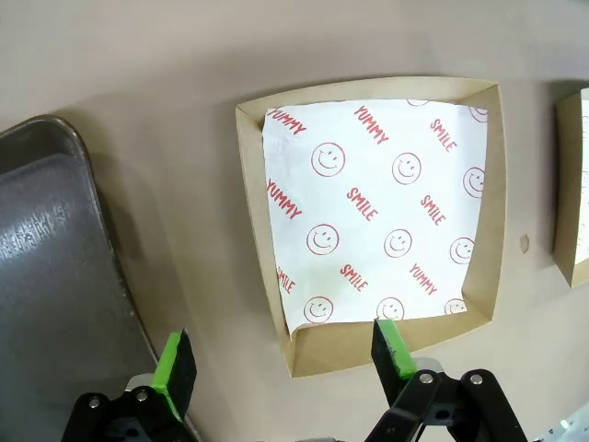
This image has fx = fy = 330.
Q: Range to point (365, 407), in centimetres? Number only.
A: 23.0
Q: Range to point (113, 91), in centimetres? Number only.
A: 14.9
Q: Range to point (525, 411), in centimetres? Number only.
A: 27.9
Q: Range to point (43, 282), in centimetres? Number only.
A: 16.9
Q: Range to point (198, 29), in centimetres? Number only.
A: 14.5
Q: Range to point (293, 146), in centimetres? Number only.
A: 16.6
